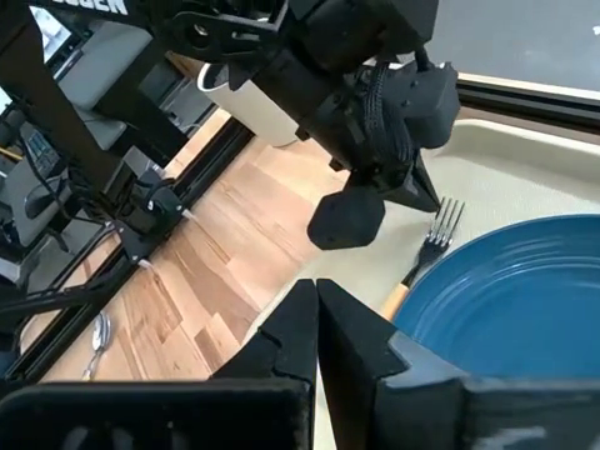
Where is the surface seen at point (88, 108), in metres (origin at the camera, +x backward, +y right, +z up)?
(-0.900, -0.487, 0.268)

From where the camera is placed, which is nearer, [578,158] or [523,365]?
[523,365]

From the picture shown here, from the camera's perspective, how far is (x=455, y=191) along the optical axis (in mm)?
400

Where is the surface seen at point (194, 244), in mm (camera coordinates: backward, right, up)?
(-603, -160, -29)

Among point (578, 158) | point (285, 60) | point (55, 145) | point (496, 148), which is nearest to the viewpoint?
point (285, 60)

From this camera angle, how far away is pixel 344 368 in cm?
7.5

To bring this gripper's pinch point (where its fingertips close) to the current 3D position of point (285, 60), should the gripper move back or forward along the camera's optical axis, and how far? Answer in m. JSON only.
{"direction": "forward", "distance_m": 0.175}

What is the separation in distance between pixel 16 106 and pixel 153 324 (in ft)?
1.036

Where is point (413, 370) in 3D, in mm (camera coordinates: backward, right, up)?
(-61, 17, -22)

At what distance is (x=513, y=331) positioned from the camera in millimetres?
302

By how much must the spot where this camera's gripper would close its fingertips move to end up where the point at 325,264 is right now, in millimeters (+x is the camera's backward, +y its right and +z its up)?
(-319, 21, -23)

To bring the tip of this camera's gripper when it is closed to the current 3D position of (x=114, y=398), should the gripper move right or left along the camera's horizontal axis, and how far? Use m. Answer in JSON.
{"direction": "left", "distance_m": 0.021}

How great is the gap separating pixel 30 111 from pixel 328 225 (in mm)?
343

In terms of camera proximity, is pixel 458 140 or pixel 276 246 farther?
pixel 276 246

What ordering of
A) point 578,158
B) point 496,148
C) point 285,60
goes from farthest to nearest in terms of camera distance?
point 496,148 → point 578,158 → point 285,60

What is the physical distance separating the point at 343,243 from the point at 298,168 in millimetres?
262

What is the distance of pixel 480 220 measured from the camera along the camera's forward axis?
1.212 ft

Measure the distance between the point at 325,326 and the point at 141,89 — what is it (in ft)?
3.216

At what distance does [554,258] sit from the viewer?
304 mm

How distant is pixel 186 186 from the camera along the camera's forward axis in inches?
26.70

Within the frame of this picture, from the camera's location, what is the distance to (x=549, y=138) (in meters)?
0.350

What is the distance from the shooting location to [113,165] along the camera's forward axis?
55.0 cm

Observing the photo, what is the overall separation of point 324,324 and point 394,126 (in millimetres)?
252

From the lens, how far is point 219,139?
699mm

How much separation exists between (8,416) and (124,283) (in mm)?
680

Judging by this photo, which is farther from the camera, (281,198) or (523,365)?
(281,198)

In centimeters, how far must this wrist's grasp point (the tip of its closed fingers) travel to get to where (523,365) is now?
24.7
